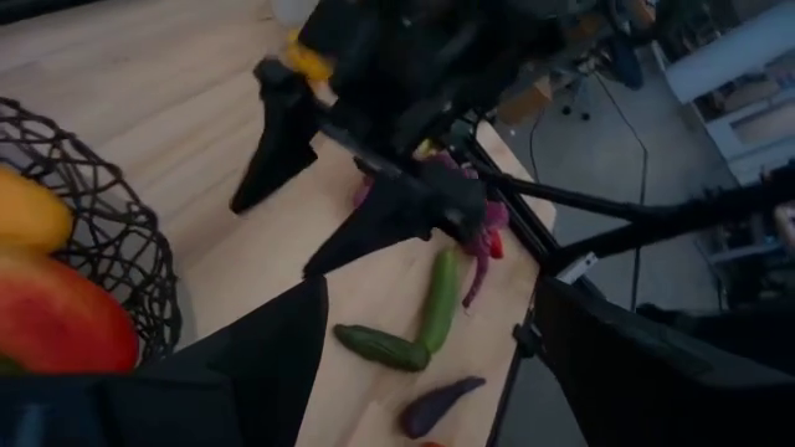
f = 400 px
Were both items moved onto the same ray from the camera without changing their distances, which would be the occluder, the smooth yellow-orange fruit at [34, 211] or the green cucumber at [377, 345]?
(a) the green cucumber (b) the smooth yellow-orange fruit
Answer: (b) the smooth yellow-orange fruit
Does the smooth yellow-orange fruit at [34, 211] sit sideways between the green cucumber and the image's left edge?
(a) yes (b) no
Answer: (a) yes
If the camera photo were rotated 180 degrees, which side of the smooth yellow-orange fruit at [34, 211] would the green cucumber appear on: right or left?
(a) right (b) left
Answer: (b) left
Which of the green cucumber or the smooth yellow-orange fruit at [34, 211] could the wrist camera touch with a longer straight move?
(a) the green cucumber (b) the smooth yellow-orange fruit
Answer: (a) the green cucumber
